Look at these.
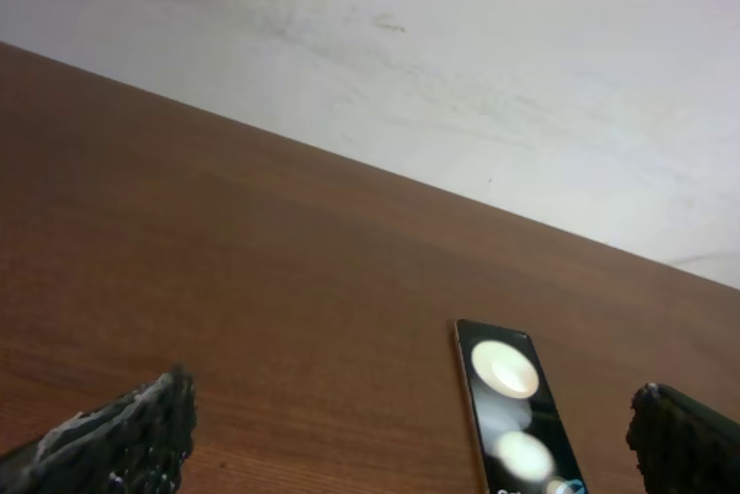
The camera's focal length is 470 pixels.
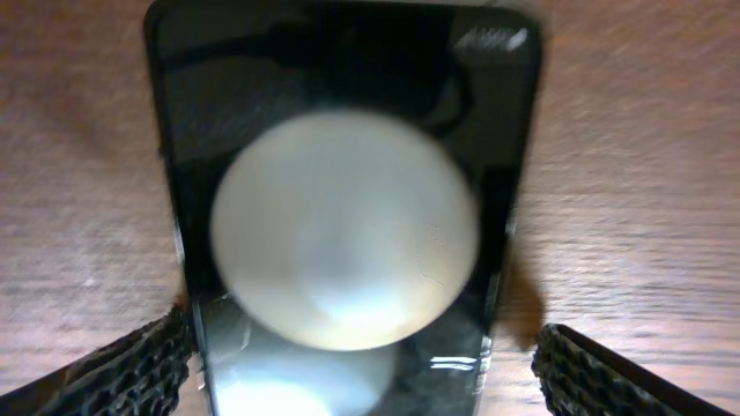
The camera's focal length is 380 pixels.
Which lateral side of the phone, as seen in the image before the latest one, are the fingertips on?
Left.
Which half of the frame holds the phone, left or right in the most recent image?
Left.
